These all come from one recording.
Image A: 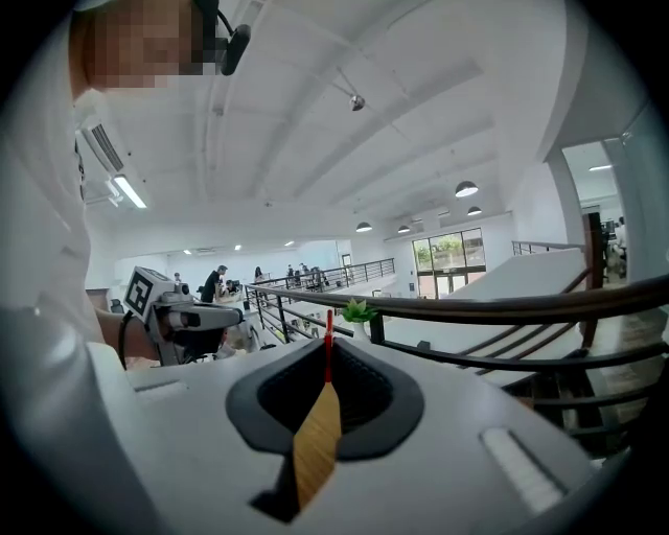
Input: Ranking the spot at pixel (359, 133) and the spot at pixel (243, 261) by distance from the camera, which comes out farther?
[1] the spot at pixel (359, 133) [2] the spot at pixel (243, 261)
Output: 2
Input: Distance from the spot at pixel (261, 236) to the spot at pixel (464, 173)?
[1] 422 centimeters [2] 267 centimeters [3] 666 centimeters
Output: 3
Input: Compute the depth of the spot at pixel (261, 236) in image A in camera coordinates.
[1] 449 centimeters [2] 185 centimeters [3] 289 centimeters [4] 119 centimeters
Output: 1
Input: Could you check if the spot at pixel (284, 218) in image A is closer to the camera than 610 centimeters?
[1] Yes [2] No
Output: 1
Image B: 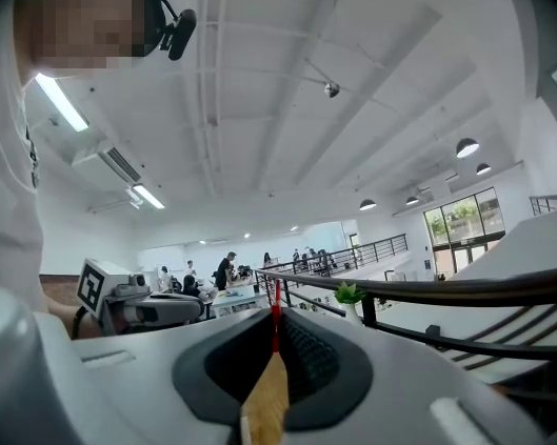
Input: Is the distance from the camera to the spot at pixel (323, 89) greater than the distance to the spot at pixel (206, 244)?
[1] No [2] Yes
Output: 1
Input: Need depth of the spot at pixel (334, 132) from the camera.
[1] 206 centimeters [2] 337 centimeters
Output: 2
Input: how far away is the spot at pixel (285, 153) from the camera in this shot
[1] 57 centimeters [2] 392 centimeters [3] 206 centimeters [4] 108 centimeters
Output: 2
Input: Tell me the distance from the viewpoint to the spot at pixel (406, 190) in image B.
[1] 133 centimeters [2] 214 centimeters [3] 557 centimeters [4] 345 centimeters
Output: 3
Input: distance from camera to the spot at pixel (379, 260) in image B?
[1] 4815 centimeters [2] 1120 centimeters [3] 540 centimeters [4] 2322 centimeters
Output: 3
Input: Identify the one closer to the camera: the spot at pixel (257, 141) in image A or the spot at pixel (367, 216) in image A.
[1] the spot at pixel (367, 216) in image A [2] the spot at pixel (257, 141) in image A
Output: 2
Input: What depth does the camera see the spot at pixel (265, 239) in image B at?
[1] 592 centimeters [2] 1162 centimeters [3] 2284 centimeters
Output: 1
